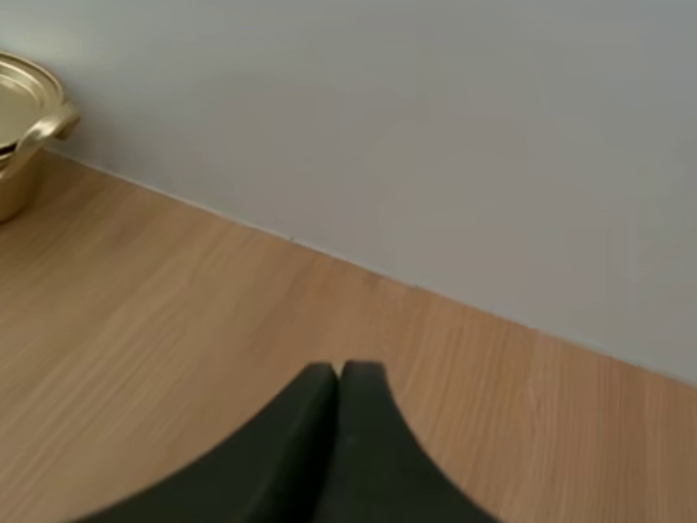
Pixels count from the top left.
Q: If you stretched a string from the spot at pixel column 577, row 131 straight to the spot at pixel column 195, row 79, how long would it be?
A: about 272 millimeters
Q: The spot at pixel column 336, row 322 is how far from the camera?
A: about 474 millimeters
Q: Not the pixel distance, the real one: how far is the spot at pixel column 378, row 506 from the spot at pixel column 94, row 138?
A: about 545 millimeters
